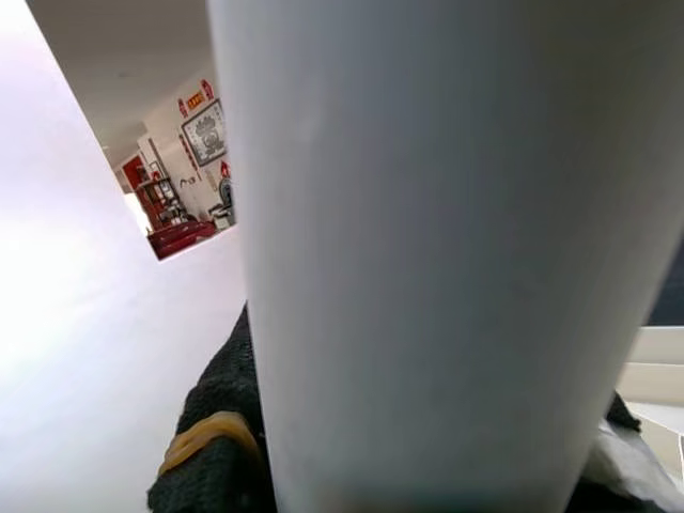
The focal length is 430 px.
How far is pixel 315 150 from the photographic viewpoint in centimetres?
5.0

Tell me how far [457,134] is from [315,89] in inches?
0.64

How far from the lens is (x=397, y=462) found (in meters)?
0.06

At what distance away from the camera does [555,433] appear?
6.1 cm

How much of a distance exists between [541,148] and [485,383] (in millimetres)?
30

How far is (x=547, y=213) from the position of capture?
0.05 metres

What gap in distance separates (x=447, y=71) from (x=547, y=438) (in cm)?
5.2

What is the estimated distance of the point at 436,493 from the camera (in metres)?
0.06

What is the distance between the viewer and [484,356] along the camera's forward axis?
54mm

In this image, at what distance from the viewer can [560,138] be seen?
45mm

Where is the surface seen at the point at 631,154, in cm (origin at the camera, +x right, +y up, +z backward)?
(3.2, 1.1, -4.6)

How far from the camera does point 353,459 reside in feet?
0.20

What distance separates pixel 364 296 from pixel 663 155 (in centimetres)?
3.7

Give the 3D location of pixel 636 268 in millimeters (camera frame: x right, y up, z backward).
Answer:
(37, -2, -53)

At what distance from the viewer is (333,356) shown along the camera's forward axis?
5.6cm

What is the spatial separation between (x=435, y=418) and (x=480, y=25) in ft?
0.15

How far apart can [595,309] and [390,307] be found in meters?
0.03

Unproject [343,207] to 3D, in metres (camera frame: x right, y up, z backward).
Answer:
(0.001, 0.005, -0.050)
